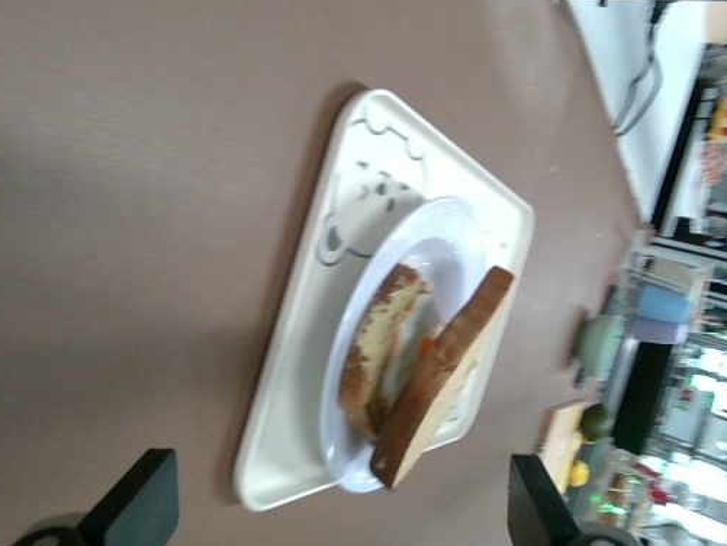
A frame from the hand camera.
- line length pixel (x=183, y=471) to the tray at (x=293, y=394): 8.2 cm.
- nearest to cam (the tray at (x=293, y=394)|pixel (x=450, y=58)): The tray at (x=293, y=394).
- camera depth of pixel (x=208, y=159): 25.9 cm.
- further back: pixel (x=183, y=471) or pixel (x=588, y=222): Pixel (x=588, y=222).
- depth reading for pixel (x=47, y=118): 19.8 cm.
